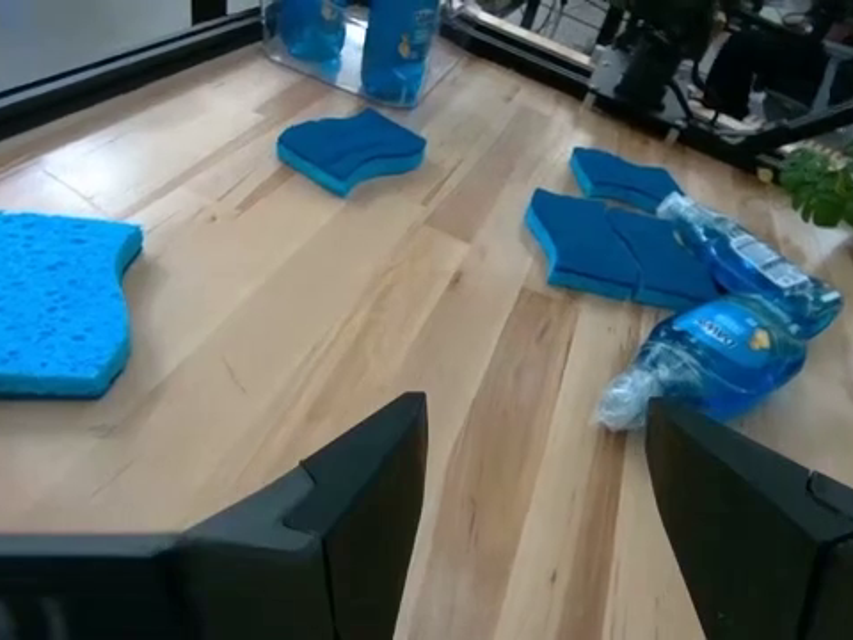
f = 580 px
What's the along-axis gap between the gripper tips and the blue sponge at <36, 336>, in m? 0.124
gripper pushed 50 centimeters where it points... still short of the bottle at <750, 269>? No
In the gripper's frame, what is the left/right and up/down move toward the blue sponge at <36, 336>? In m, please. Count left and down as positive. +0.202, +0.030
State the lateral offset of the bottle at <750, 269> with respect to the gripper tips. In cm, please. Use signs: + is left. -18.4
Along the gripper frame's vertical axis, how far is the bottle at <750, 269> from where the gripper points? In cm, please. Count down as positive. +5.4
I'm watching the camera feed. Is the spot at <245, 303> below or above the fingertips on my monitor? Above
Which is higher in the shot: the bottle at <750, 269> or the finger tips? The bottle at <750, 269>
